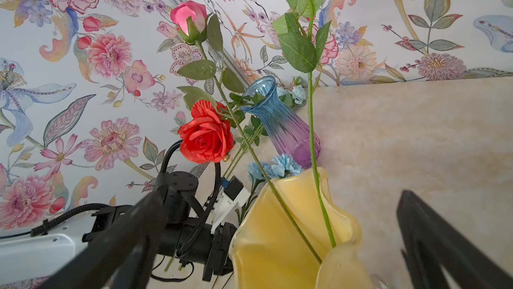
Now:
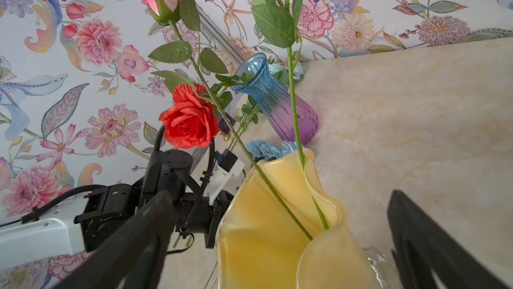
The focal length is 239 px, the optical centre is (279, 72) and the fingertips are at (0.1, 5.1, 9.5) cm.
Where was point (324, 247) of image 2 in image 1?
[339, 260]
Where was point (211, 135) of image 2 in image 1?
[226, 151]
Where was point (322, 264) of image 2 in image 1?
[338, 277]
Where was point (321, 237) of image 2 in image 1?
[336, 251]
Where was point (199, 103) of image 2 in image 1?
[218, 119]
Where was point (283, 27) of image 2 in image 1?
[306, 54]
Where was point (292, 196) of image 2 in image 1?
[303, 214]
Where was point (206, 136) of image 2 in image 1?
[221, 151]
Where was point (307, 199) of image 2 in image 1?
[317, 217]
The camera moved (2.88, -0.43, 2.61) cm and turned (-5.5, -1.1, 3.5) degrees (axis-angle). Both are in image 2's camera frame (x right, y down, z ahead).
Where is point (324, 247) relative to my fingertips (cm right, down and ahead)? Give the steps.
In image 1: (339, 260)
Lens distortion: small
Without the rotation = (339, 260) rotated by (5.5, 1.1, -3.5) degrees = (350, 222)
Parallax in x = 350 − 324 = 26 px
Pixels from centre = 350 − 279 = 71 px
Depth = (focal length × move right − pixels from centre × move ahead) ÷ parallax = (239 × 2.88 − 71 × 2.61) ÷ 26 = (688.32 − 185.31) ÷ 26 = 503.01 ÷ 26 = 19.3 cm
Right of the camera ≈ 3.7 cm
Down from the camera ≈ 13.2 cm
Offset = (right, down, depth) − fingertips = (3.7, 13.2, 19.3) − (0.1, 5.1, 9.5) = (3.6, 8.1, 9.8) cm
Would the fingertips close on that exact spot? no
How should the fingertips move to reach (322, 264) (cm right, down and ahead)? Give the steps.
In image 1: (338, 277)
Lens distortion: small
Without the rotation = (338, 277) rotated by (5.5, 1.1, -3.5) degrees = (349, 237)
Parallax in x = 349 − 322 = 27 px
Pixels from centre = 349 − 279 = 70 px
Depth = (focal length × move right − pixels from centre × move ahead) ÷ parallax = (239 × 2.88 − 70 × 2.61) ÷ 27 = (688.32 − 182.7) ÷ 27 = 505.62 ÷ 27 = 18.7 cm
Right of the camera ≈ 3.4 cm
Down from the camera ≈ 14.1 cm
Offset = (right, down, depth) − fingertips = (3.4, 14.1, 18.7) − (0.1, 5.1, 9.5) = (3.3, 9.0, 9.2) cm
Would the fingertips close on that exact spot? no
